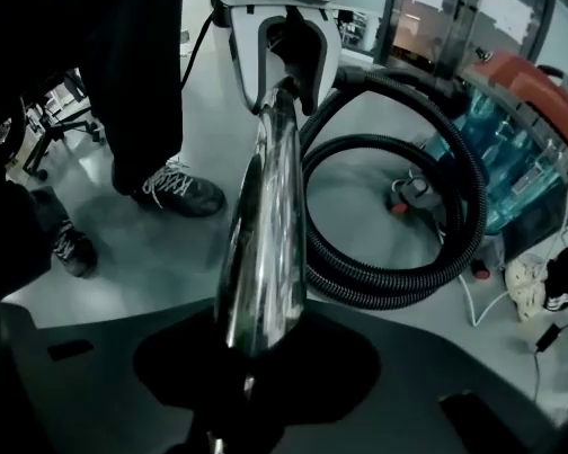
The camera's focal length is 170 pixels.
camera depth of the point at (379, 241): 14.5 inches.
nearest pick (the point at (400, 174), the point at (203, 169)): The point at (203, 169).
depth reading for the point at (148, 309): 9.7 inches.
